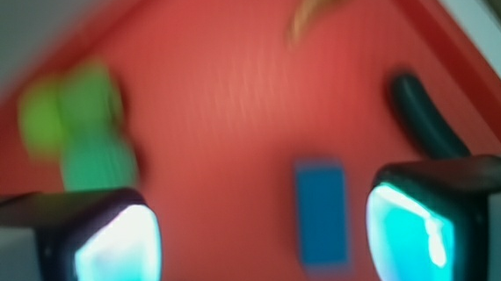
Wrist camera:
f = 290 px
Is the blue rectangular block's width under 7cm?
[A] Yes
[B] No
A
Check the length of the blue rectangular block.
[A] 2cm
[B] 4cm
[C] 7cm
C
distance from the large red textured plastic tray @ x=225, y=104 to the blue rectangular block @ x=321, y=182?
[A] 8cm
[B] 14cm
A
